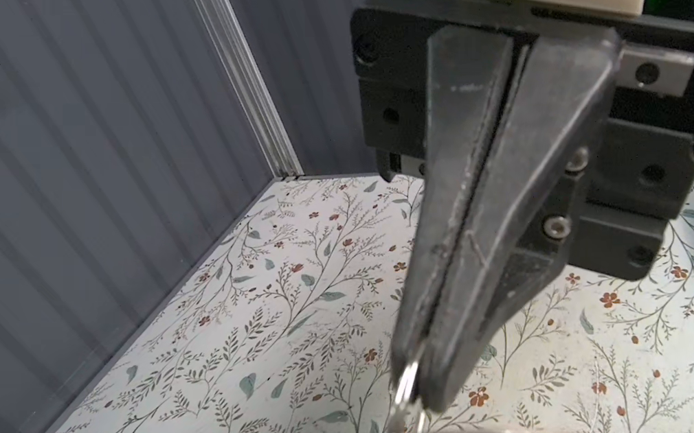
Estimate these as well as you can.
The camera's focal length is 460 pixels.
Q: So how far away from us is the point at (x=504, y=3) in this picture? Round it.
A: about 12 cm
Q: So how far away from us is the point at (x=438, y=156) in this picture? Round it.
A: about 10 cm
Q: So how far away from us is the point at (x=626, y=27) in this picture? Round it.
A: about 11 cm
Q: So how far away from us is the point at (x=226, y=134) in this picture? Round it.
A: about 84 cm
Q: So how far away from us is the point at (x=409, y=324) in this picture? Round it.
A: about 8 cm
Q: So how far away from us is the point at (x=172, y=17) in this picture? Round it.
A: about 76 cm
